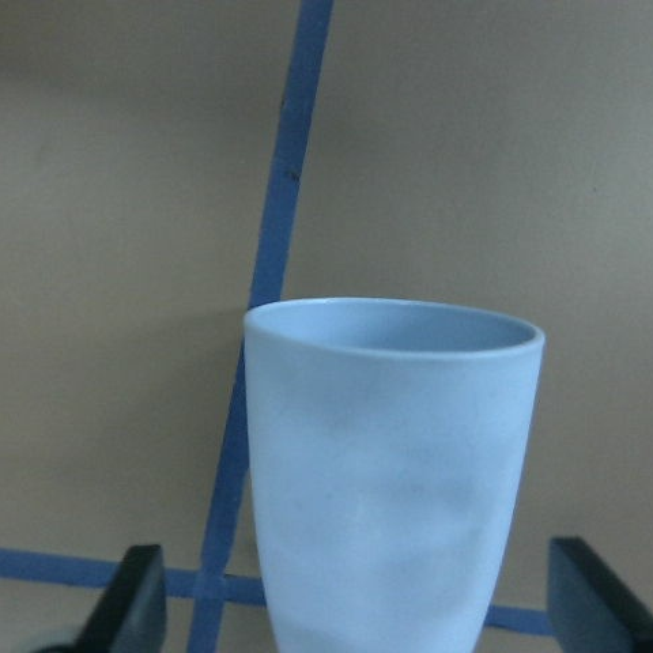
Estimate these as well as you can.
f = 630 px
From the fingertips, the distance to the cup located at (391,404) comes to 42 mm.
